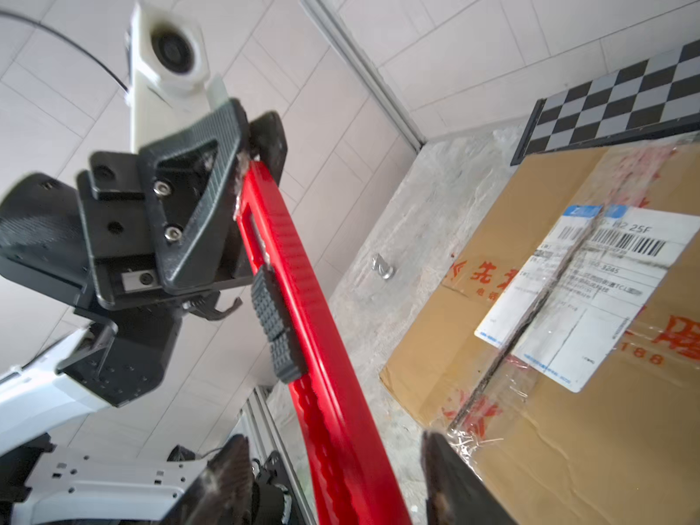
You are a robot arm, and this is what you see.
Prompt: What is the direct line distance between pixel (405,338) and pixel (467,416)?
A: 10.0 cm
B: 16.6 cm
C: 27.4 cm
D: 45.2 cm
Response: A

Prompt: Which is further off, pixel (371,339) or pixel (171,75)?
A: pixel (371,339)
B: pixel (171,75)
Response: A

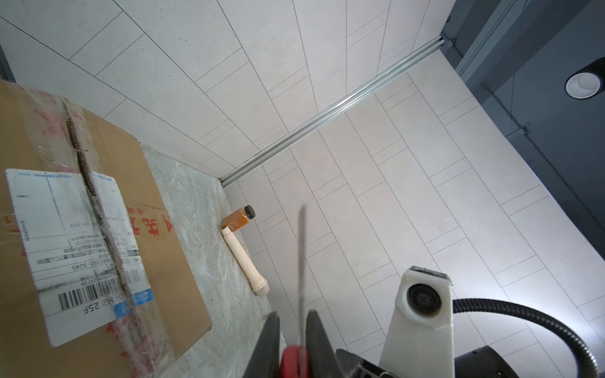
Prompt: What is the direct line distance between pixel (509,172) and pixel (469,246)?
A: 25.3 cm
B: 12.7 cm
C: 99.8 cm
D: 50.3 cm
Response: A

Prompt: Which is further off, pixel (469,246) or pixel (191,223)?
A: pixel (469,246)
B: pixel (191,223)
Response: A

